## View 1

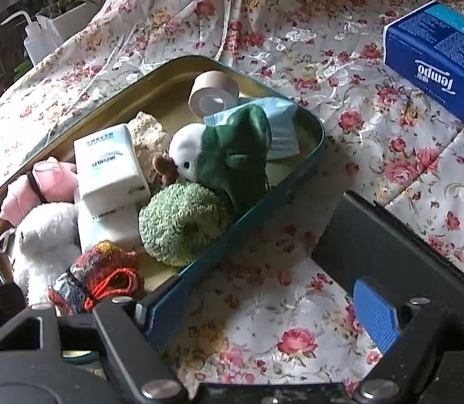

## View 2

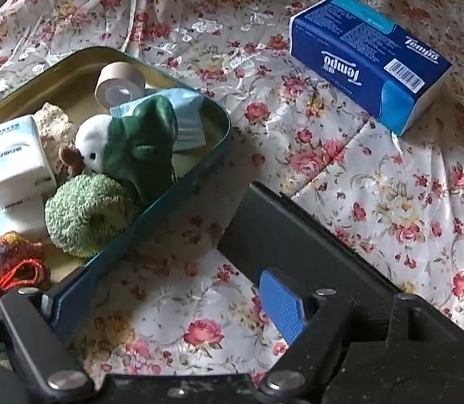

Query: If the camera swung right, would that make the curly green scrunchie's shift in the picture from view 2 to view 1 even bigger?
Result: no
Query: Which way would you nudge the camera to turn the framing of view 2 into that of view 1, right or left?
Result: left
